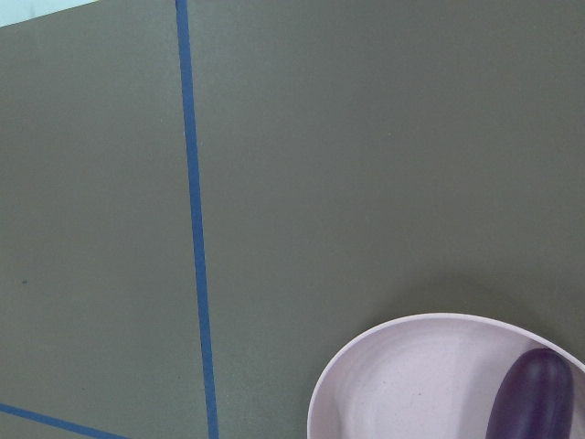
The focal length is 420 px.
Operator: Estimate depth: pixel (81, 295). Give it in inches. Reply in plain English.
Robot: Seen from the camera, pixel (81, 295) lies at a depth of 16.3 in.
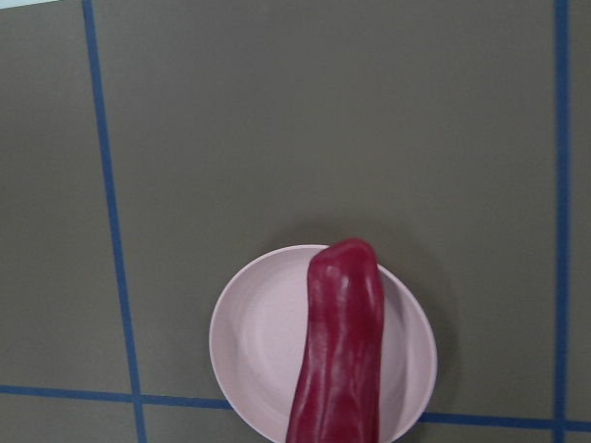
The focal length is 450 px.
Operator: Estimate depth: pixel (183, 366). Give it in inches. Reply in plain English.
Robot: Seen from the camera, pixel (183, 366) lies at a depth of 18.1 in.
